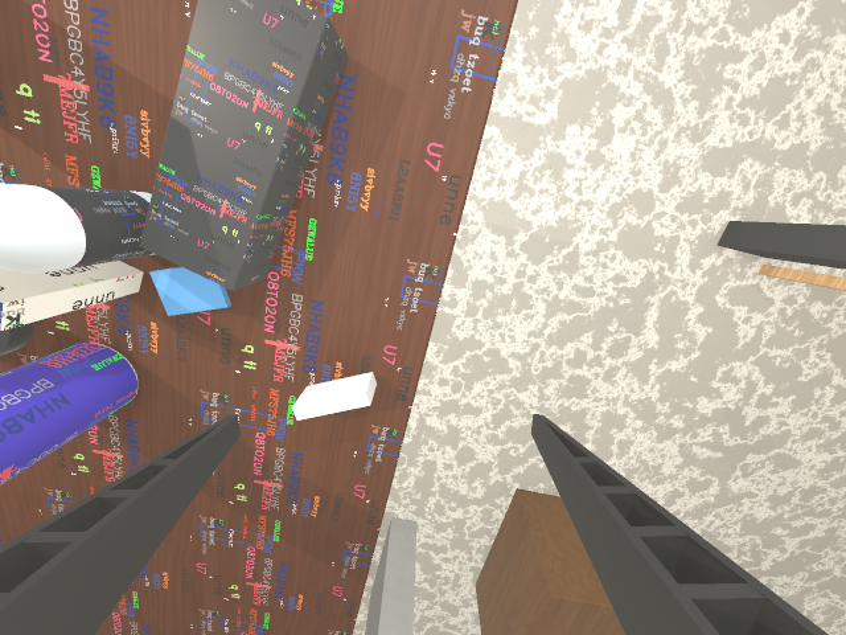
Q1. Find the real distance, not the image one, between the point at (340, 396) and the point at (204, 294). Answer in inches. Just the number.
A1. 5.5

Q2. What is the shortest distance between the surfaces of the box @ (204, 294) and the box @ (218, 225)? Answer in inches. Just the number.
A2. 0.2

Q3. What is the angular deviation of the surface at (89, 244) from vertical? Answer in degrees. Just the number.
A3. 0

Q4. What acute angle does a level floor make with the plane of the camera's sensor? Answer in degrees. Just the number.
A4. 19

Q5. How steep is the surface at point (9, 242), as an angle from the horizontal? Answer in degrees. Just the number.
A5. 67

